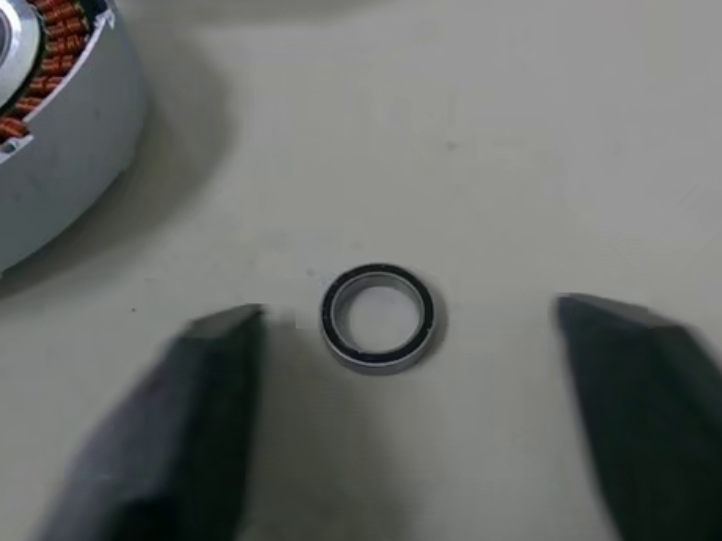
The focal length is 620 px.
The z-distance from the camera to the spot at pixel (441, 518) is 10 centimeters.
From where the picture was taken, the spot at pixel (194, 183) is about 13 centimeters away.
The distance from the camera to the spot at pixel (11, 169) is 11 centimeters.
